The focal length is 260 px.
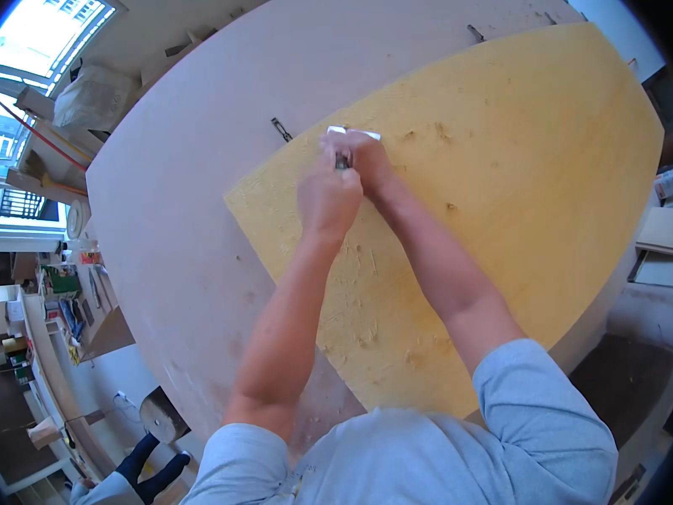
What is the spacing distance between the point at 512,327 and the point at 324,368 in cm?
36.0

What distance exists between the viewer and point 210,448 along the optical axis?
0.200 metres

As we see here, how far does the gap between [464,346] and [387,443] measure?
0.158 m

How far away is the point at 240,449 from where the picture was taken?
0.181 metres

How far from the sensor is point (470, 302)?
0.277 metres

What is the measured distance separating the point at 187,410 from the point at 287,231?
1.848 feet

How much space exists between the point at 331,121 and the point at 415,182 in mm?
200

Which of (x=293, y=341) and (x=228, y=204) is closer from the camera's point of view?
(x=293, y=341)

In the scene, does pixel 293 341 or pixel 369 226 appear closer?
pixel 293 341

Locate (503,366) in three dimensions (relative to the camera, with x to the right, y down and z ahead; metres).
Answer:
(0.169, 0.112, 0.202)

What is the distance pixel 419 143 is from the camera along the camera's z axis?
17.41 inches

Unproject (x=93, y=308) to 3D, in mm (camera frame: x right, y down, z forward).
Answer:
(-1039, 235, 718)

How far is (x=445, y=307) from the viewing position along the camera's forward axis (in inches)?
12.19

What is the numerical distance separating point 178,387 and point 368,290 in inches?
21.58

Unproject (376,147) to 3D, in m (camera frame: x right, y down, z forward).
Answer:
(0.064, -0.164, 0.376)

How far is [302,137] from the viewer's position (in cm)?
45.9

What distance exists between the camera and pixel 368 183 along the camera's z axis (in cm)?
37.5

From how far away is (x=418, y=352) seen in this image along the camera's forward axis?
0.448 m

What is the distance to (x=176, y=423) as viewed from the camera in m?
0.891

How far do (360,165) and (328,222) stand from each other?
12.6 cm
